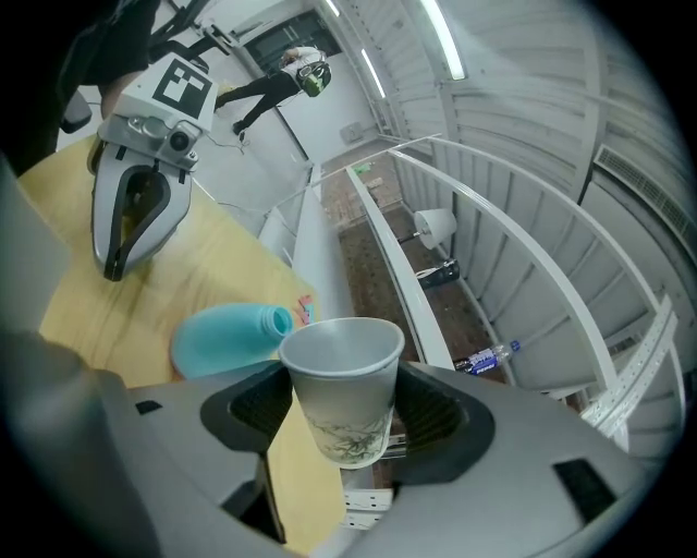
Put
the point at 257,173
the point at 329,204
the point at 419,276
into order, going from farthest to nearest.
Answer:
the point at 329,204 → the point at 257,173 → the point at 419,276

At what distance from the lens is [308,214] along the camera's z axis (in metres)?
1.117

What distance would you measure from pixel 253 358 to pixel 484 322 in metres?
1.086

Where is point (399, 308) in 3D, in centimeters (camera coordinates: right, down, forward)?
(37.4, 19.9, 109.1)

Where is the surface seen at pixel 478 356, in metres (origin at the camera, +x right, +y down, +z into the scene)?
(0.365, 0.209, 0.352)

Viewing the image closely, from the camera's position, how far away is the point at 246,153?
5.379 ft

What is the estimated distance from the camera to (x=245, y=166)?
5.126 ft

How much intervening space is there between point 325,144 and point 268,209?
4.326m

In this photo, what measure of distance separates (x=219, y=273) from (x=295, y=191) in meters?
3.115

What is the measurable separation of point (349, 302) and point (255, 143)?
107.50 inches

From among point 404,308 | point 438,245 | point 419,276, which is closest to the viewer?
point 419,276

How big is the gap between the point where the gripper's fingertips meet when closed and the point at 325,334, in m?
0.022

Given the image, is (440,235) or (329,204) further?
(329,204)

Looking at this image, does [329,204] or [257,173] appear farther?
[329,204]

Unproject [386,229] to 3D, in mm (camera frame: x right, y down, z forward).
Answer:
(160, -195, 612)

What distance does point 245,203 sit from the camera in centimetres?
141.7

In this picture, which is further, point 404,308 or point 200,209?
point 404,308

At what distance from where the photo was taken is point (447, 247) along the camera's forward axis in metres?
1.037

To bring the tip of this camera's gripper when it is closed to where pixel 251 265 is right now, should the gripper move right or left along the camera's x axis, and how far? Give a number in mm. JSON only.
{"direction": "left", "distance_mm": 169}

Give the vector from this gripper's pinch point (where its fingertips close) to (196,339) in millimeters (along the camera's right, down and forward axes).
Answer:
(-121, -1, 4)

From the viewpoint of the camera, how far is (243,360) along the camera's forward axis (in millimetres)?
112

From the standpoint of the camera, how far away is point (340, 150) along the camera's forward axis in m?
4.600

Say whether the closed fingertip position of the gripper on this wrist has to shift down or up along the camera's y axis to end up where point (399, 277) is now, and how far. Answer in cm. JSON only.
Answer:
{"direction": "up", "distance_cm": 6.1}

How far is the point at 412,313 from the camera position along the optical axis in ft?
1.282

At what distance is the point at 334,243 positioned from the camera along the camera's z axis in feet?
4.853

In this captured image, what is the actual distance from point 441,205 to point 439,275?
0.575 m

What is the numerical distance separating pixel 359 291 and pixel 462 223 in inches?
33.74
